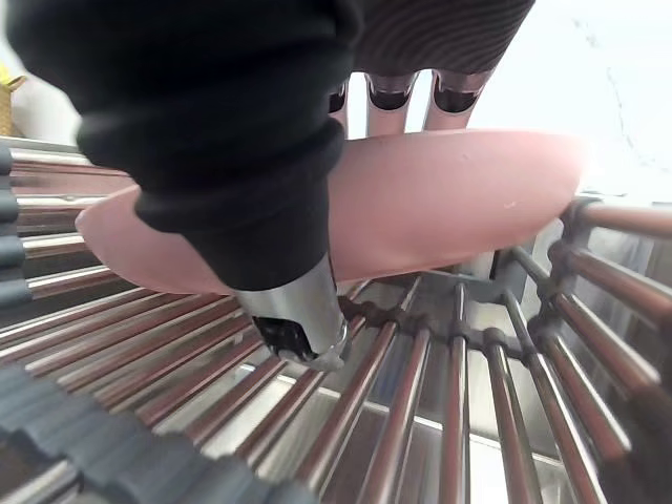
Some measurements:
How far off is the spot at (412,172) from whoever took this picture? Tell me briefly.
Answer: In camera coordinates, the spot at (412,172) has a depth of 8.0 cm.
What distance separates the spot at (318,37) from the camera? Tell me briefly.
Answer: The range from the camera to the spot at (318,37) is 4.4 cm.
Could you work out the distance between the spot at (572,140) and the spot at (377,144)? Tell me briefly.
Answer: The 3D distance between the spot at (572,140) and the spot at (377,144) comes to 5.5 cm.
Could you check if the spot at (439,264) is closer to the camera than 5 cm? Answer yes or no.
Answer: No
